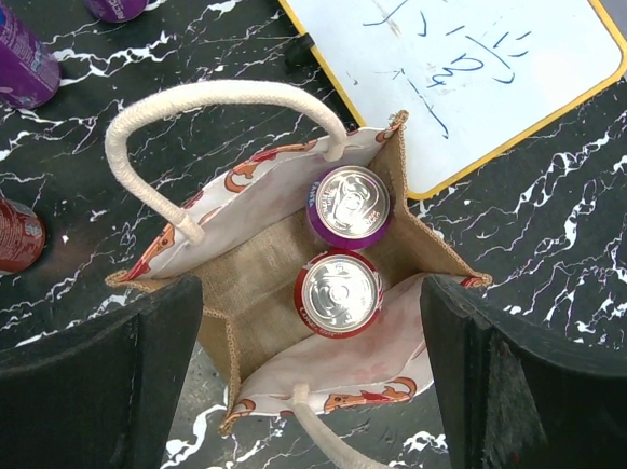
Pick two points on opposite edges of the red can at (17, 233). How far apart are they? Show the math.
Physical span: about 5.9 cm
Opposite edges: (17, 203), (17, 272)
Span in pixels = 272 - 203 = 69 px
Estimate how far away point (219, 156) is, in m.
0.413
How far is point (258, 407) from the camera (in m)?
0.251
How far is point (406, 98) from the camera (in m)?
0.390
